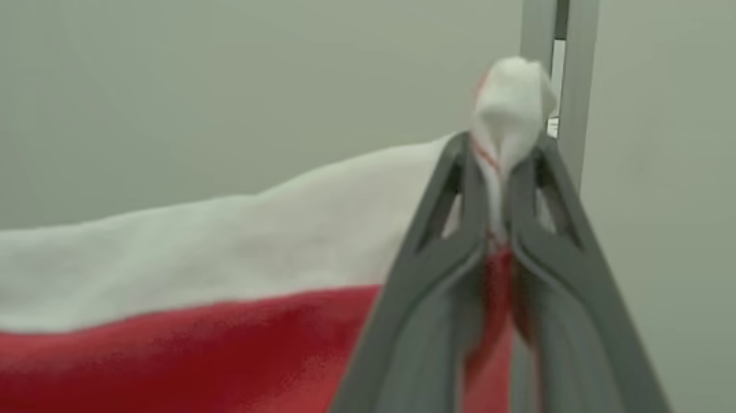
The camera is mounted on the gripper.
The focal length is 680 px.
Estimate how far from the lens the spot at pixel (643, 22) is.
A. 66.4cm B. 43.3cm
A
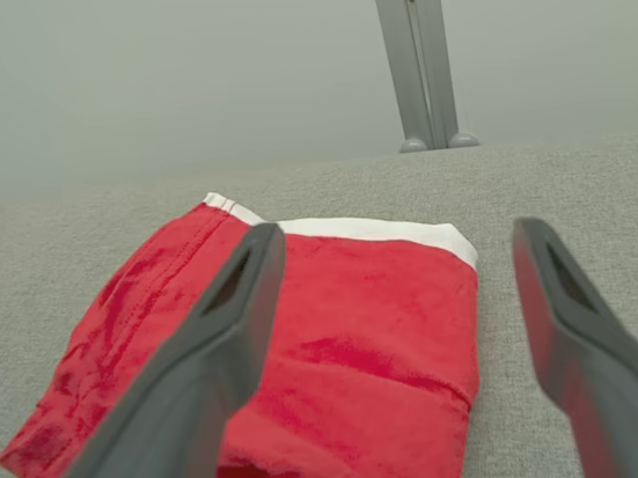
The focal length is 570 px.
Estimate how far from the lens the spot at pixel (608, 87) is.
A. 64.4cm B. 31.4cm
A
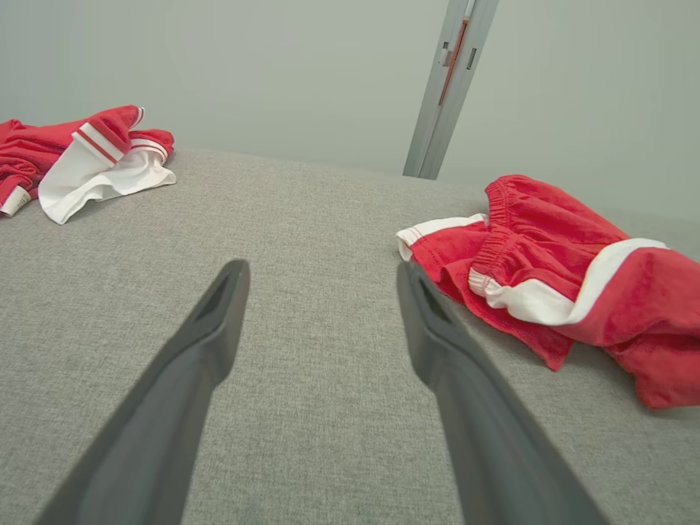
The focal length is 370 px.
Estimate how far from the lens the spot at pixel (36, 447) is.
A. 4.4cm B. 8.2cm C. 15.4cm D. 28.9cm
C
